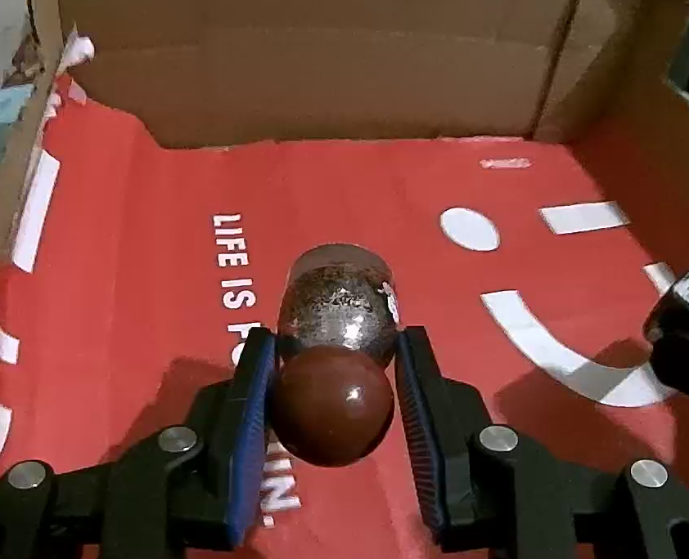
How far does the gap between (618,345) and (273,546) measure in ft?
0.577

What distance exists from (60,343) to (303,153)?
0.168 m

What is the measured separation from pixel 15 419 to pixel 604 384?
0.733 feet

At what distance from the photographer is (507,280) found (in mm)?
233

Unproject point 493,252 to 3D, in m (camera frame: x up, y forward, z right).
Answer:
(0.013, 0.245, 0.075)

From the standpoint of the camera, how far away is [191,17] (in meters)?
0.204

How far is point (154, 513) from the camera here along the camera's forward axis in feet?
0.216

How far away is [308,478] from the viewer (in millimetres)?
159

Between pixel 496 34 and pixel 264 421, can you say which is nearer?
pixel 264 421

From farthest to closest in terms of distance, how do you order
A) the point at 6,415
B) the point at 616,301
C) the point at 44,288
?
the point at 616,301 > the point at 44,288 > the point at 6,415

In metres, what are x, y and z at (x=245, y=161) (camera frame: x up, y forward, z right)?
(0.062, 0.258, -0.052)

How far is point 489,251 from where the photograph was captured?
244mm

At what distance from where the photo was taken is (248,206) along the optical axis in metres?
0.238

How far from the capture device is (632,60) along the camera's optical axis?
11.17 inches

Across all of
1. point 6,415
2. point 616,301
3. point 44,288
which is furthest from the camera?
point 616,301

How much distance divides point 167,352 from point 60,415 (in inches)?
2.01

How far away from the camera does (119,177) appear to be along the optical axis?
0.208 metres

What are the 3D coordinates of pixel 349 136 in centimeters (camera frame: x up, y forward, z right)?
(8.2, 28.3, 0.3)

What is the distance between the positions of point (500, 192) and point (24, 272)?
0.244 m

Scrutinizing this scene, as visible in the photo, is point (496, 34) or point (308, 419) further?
point (496, 34)

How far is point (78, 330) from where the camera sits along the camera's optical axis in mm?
155

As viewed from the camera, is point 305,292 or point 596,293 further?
point 596,293

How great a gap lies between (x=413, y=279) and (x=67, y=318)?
14.3 centimetres
